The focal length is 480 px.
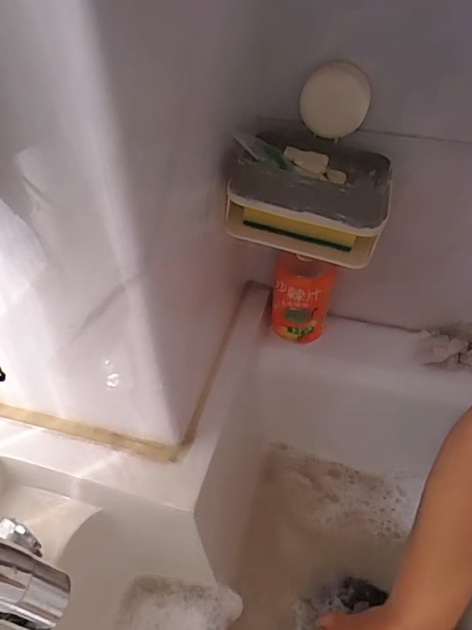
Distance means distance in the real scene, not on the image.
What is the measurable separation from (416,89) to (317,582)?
0.502 meters

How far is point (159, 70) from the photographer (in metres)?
0.490

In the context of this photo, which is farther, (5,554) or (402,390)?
(402,390)

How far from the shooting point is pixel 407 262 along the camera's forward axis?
1.634 feet

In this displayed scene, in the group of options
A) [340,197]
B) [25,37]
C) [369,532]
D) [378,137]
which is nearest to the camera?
[25,37]

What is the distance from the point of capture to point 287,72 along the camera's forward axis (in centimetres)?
44.7

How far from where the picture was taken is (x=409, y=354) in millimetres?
537

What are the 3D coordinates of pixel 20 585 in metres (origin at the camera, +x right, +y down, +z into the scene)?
(-0.073, 0.091, 0.164)

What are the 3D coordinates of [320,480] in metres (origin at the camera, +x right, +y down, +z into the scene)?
(0.105, 0.204, 0.599)

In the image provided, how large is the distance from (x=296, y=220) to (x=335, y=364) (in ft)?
0.678

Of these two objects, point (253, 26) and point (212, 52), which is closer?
point (253, 26)

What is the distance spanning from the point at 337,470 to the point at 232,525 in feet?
0.493

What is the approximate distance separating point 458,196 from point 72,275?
33.8 centimetres

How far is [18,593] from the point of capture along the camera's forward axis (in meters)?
0.162

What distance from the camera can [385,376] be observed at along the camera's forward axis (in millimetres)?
527

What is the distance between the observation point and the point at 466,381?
0.515m

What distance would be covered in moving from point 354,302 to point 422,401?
0.425 feet

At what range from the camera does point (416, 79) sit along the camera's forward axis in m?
0.390

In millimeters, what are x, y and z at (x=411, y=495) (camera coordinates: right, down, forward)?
(206, 211, 567)

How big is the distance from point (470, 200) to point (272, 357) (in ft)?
0.827

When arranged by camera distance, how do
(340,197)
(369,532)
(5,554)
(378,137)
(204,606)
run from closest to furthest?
1. (5,554)
2. (340,197)
3. (378,137)
4. (204,606)
5. (369,532)

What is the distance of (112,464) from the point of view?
425mm
